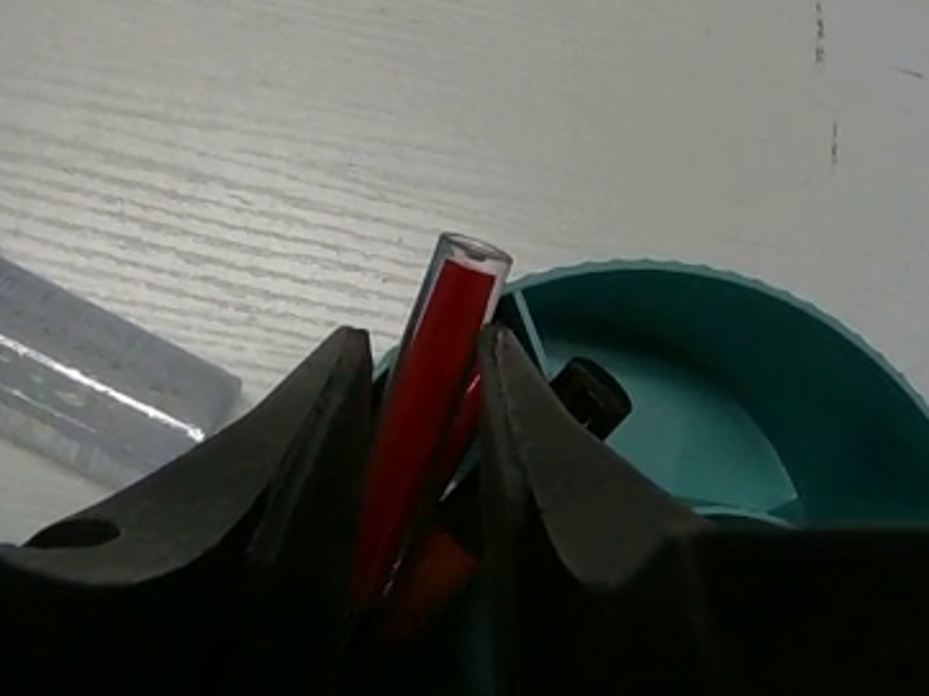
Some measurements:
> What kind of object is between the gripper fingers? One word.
Tube
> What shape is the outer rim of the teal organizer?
Its outer rim is curved, like part of a circle.
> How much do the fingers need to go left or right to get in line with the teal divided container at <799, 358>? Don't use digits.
right by eight centimetres
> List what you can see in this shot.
Two dark gripper fingers, a clear tube with red inside, a teal divided container with a few small items in it, and a clear plastic cylinder on a pale wood-grain surface.
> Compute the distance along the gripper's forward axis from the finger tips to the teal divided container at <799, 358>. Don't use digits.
four centimetres
